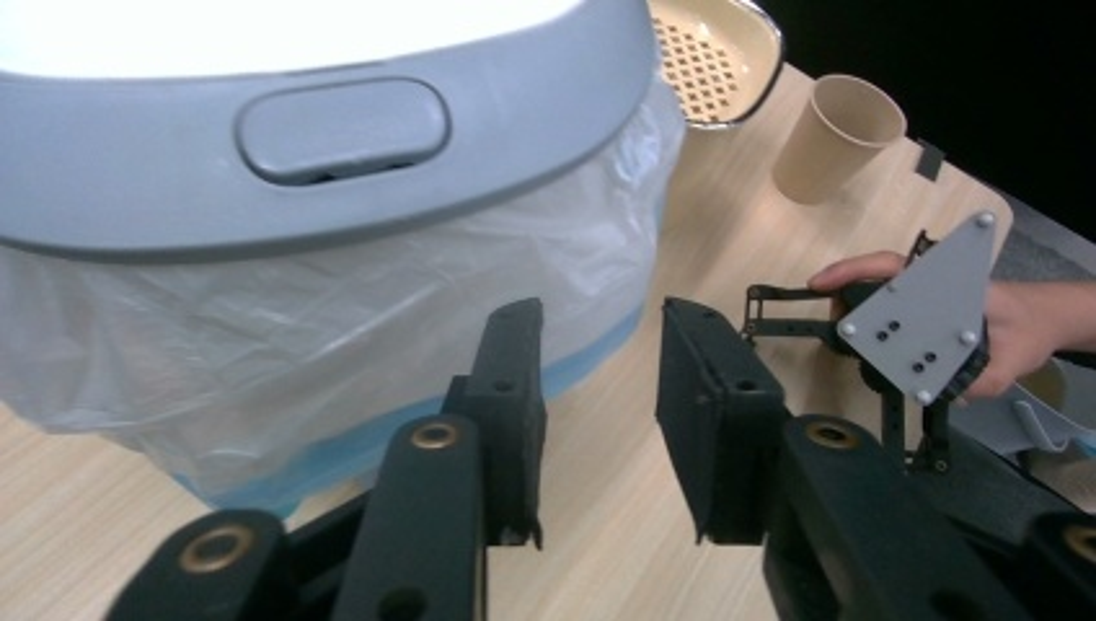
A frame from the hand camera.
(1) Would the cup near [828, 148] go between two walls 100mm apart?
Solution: Yes.
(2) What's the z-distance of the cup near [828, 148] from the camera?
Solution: That's 41.4cm.
